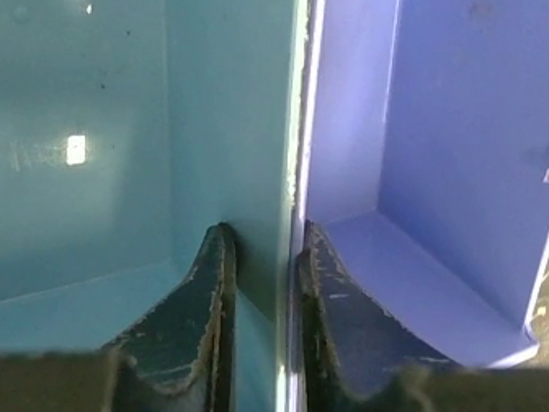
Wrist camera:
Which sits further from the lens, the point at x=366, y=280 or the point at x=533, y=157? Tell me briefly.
The more distant is the point at x=366, y=280.

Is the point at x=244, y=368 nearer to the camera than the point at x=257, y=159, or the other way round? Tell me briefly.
The point at x=257, y=159 is closest.

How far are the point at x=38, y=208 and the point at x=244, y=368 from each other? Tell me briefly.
It comes to 7.0 centimeters.

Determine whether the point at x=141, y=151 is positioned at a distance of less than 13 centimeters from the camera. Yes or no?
no

